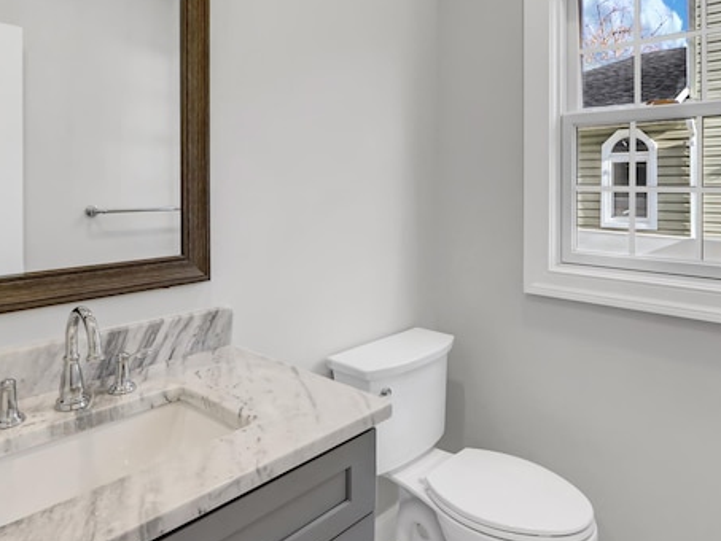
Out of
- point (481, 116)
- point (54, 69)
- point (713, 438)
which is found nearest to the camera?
point (54, 69)

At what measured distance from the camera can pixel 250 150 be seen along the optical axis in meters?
1.60

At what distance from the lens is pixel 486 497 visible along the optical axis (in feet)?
5.14

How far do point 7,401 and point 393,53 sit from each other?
153 centimetres

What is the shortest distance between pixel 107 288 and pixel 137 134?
35cm

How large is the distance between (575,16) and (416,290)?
1051 millimetres

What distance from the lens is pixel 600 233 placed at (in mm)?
1926

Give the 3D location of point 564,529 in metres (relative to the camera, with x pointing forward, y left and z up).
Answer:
(1.42, -0.50, -0.63)

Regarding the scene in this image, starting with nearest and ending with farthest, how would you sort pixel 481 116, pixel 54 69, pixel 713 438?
pixel 54 69 → pixel 713 438 → pixel 481 116

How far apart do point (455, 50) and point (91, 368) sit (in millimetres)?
1602

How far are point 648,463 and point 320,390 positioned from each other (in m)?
1.16

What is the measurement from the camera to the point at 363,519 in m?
1.12

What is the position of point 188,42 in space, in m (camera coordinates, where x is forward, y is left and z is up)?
(1.44, 0.40, 0.53)

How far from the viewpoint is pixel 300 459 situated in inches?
38.4

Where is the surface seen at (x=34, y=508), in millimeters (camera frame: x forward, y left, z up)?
(1044, 556, -407)

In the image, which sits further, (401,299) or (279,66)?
(401,299)

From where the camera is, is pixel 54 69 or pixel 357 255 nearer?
pixel 54 69

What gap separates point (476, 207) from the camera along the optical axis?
2.14 metres

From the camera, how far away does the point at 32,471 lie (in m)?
1.06

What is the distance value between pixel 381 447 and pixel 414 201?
0.88 m

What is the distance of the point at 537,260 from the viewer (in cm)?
197

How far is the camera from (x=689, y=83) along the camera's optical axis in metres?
1.71
